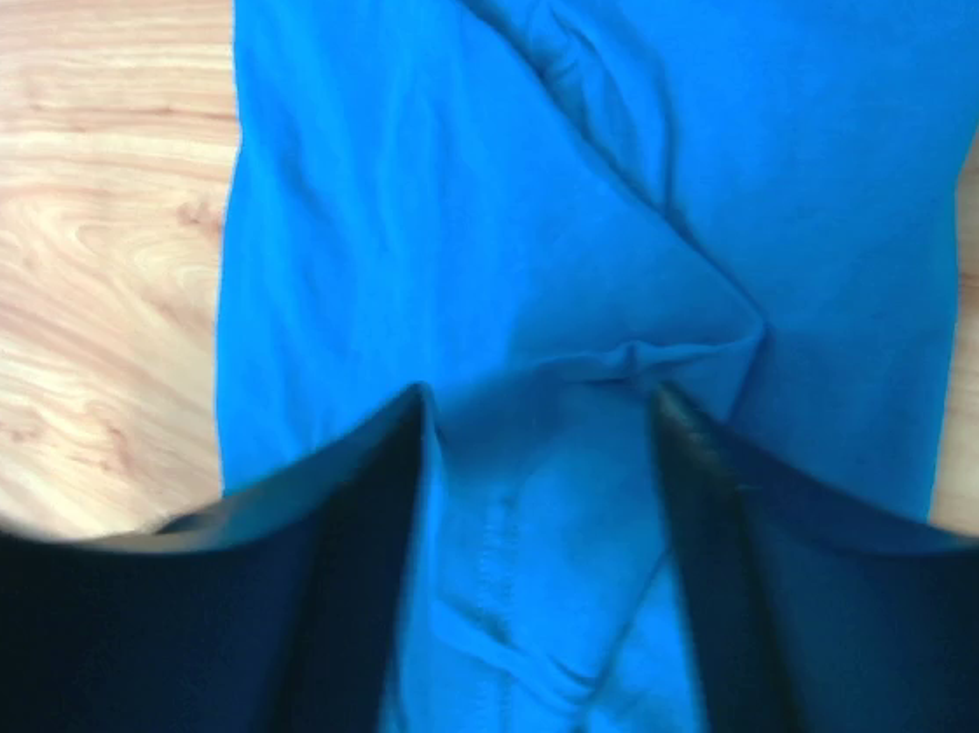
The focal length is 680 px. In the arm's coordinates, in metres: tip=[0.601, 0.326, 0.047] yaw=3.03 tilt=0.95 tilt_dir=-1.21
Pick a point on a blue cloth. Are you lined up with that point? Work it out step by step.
Blue cloth: at (581, 149)
Going straight down, the gripper lands at: (567, 395)
Error right in the image ≈ 0.005 m
Error up in the image ≈ 0.056 m
Image right, in the arm's axes = (cos(yaw), sin(yaw)) = (cos(3.03), sin(3.03)) = (-0.994, 0.111)
Image up, in the arm's axes = (-sin(yaw), cos(yaw)) = (-0.111, -0.994)
Move = error right × image right + error up × image up = 0.005 × (-0.994, 0.111) + 0.056 × (-0.111, -0.994) = (-0.011, -0.055) m
New position = tip + move = (0.601, 0.326) + (-0.011, -0.055) = (0.590, 0.271) m
Distance to move = √((-0.011)² + (-0.055)²) = 0.056 m
Lined up (within 0.02 m)? 0.056 ≥ 0.02, so no
